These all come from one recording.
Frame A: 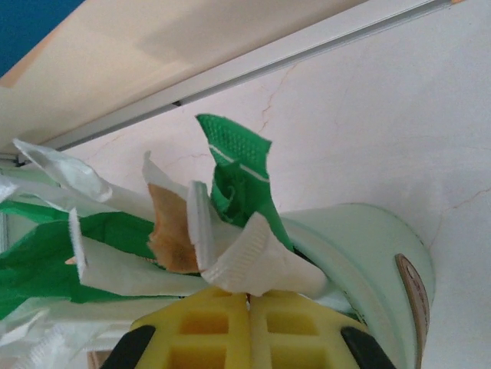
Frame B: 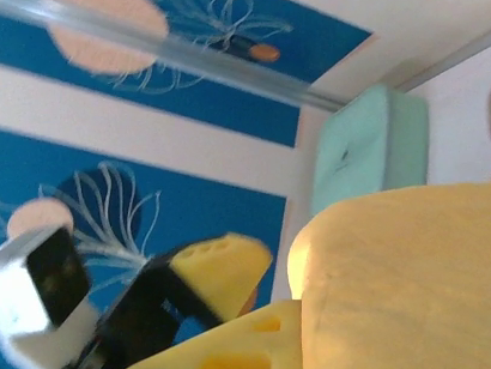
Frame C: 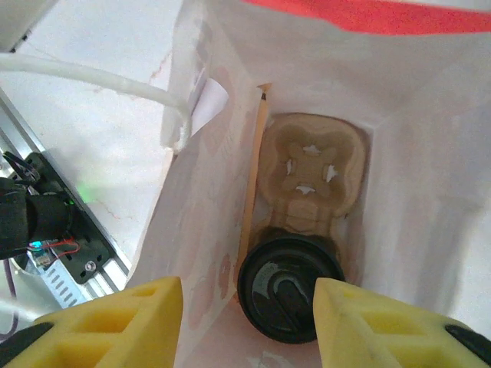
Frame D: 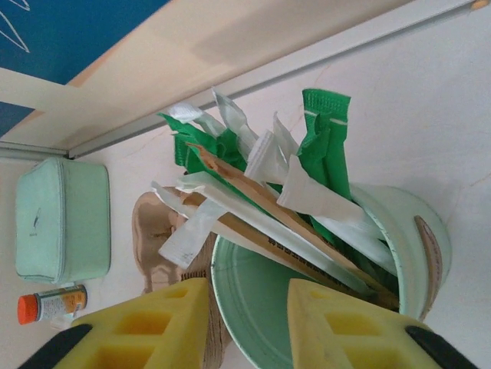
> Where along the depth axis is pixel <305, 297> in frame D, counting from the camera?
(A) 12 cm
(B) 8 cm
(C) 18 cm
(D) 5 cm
B
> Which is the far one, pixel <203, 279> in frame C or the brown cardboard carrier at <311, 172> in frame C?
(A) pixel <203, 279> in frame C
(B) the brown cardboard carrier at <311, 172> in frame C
B
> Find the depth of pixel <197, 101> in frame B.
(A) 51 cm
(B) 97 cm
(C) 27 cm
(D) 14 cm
B
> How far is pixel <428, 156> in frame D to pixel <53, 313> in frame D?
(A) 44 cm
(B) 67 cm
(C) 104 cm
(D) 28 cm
B
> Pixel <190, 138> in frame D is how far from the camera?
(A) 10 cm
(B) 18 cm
A
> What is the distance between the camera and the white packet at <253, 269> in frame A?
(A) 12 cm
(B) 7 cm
B
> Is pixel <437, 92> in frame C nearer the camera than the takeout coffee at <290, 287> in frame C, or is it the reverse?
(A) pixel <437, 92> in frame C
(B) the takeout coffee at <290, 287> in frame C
A
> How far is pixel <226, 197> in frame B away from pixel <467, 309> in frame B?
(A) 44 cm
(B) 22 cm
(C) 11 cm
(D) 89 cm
D
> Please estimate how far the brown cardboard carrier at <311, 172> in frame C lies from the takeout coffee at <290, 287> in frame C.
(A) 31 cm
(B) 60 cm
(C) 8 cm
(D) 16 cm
D
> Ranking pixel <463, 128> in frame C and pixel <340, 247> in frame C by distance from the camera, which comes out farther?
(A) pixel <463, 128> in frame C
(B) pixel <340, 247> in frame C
B
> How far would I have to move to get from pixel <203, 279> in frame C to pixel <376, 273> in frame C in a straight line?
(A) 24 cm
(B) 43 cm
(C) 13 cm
C
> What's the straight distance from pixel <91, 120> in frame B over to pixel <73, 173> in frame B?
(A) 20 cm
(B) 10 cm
B
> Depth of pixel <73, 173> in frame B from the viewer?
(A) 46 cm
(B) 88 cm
B
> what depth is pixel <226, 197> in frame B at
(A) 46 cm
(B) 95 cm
B
